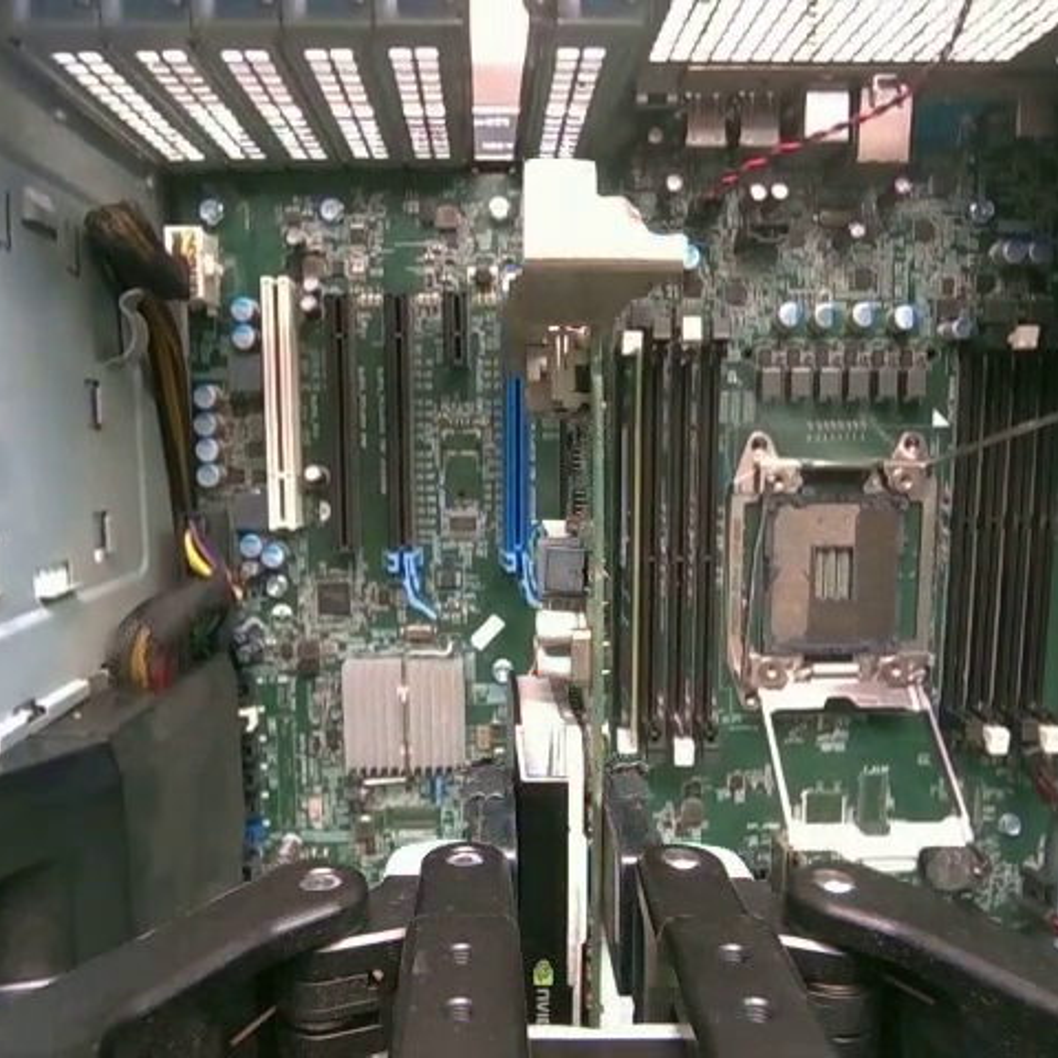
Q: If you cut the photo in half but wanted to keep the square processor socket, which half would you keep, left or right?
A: right
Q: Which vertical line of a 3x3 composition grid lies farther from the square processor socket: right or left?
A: left
